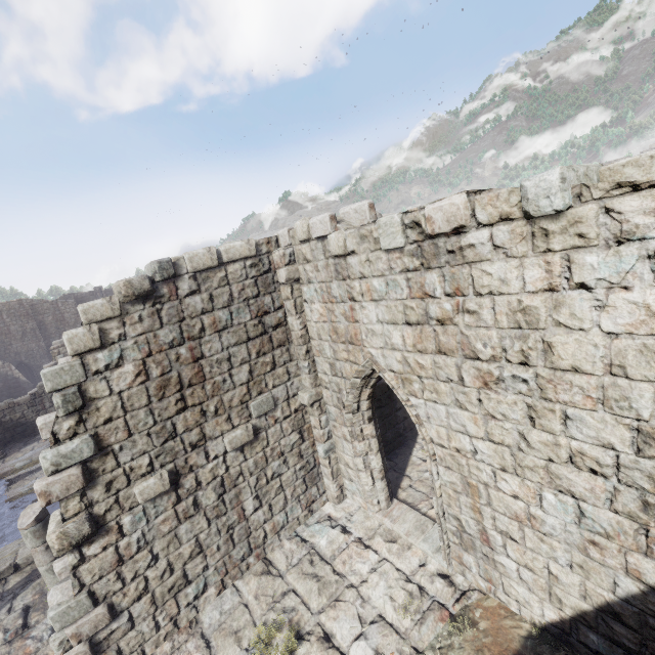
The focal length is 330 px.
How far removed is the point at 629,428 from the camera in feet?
10.7

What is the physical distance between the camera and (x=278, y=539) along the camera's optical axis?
777 centimetres

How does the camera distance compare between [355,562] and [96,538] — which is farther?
[355,562]

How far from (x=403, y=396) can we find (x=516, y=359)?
83.5 inches

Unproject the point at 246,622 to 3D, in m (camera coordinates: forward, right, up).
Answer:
(6.25, -1.55, -5.63)

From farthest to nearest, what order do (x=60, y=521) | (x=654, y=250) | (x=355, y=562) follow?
(x=355, y=562) → (x=60, y=521) → (x=654, y=250)

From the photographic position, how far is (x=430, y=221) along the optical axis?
13.7 ft

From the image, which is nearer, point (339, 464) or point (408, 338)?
point (408, 338)

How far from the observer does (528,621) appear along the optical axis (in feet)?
16.9

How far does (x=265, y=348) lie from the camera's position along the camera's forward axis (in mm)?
7238

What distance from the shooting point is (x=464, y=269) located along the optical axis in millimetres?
4133

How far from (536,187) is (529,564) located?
204 inches

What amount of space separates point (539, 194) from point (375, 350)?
3395 millimetres

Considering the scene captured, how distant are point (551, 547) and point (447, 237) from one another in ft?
14.4

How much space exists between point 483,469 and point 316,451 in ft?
14.5

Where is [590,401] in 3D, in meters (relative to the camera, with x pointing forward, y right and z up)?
(3.44, 2.76, -0.78)

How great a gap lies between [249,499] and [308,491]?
163cm

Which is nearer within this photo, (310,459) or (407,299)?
(407,299)

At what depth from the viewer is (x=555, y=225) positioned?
3256 millimetres

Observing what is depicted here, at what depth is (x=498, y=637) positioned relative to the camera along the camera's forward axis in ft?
16.6

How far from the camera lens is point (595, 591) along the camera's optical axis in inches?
163

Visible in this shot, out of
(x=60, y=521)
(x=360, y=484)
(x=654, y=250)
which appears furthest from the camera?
(x=360, y=484)

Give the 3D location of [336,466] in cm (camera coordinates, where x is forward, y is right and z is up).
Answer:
(827, 22, -350)
